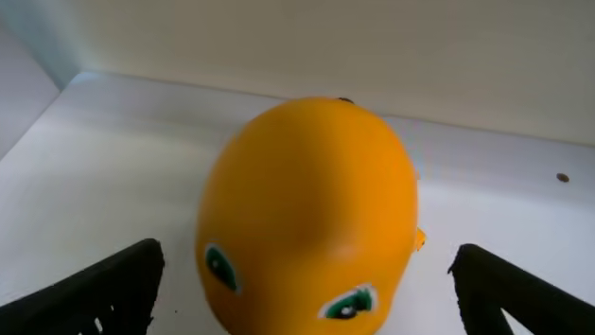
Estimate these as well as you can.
Operator: In this picture, how far from the camera is the point at (590,115) in metres? Roughly is fine.
Robot: 0.21 m.
Operator: Tell me how far into the scene the point at (539,207) sits, measured from the camera. In metres, please. Roughly is fine.
Robot: 0.20 m.
Operator: Any idea how far the point at (138,93) is from the point at (335,95) in metres? Roughly is fine.
Robot: 0.16 m.
Operator: Estimate the distance that separates the point at (590,115) and the point at (582,126). In metres, please. Roughly is fine.
Robot: 0.01 m.
